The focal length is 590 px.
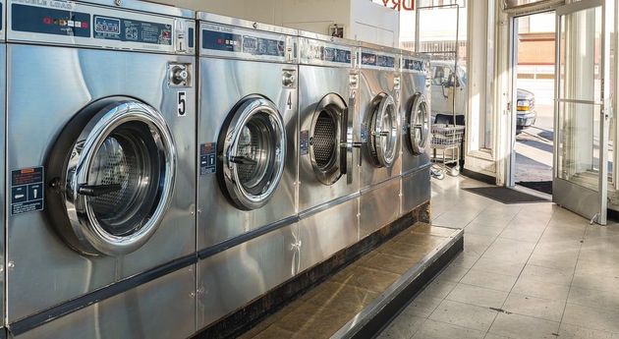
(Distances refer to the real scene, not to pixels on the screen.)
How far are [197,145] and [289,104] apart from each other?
803 millimetres

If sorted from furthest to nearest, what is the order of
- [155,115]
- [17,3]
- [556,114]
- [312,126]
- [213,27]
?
[556,114] → [312,126] → [213,27] → [155,115] → [17,3]

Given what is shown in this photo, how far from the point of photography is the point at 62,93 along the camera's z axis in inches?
73.2

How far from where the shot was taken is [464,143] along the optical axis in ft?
31.9

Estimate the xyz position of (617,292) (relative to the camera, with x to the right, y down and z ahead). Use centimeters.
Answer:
(214, 85, 407)

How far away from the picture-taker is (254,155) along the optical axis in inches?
119

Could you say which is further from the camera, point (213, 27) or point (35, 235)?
point (213, 27)

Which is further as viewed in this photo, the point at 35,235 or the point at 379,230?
the point at 379,230

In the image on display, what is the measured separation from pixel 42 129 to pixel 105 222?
0.44 metres

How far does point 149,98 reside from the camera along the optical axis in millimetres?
2215

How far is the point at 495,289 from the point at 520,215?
106 inches

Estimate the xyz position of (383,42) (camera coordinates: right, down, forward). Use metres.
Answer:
(0.66, -1.12, 5.18)

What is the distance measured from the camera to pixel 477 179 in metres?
9.06

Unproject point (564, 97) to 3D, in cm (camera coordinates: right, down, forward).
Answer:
(303, -85, 696)

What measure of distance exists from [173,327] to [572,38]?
6.05 meters

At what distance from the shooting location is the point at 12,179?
1731 mm

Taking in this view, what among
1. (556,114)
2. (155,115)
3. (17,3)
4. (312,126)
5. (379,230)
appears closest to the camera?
(17,3)

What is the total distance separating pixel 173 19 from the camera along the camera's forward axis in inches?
91.0

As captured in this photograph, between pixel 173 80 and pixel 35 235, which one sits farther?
pixel 173 80

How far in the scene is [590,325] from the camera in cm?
348

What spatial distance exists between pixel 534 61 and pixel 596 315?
16.5 m

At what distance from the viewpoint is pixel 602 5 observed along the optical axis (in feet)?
19.4

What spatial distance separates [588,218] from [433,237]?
245 cm
